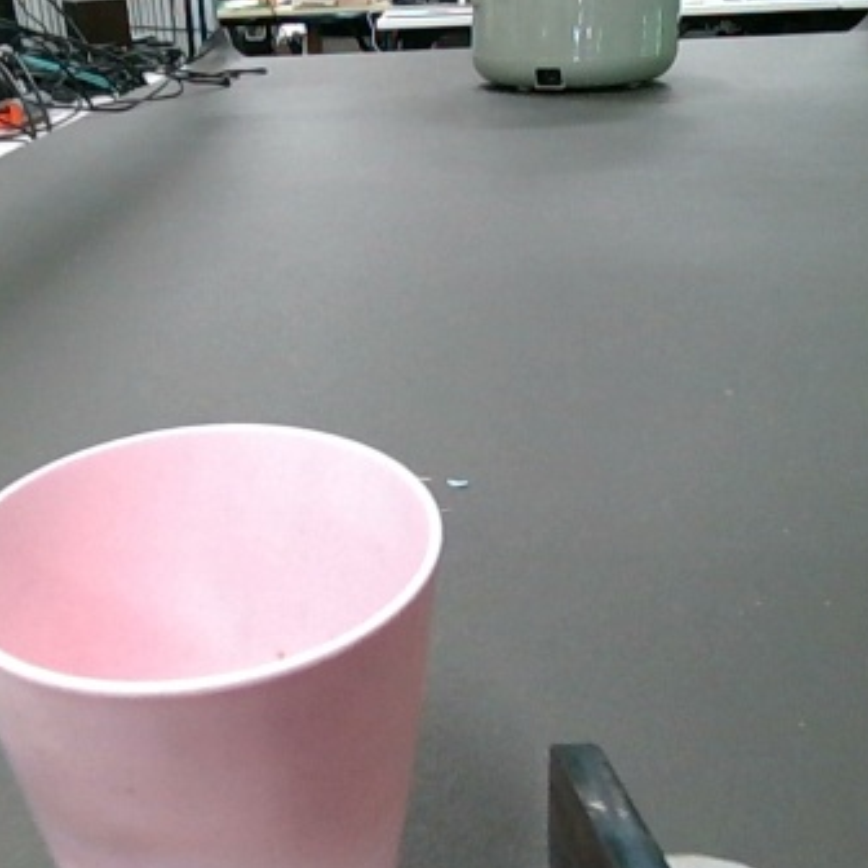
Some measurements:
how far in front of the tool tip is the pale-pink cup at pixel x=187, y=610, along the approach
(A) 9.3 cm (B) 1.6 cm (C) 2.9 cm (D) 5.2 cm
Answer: (C)
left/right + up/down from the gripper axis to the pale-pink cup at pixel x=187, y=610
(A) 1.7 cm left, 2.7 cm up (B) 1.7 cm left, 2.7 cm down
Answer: (A)
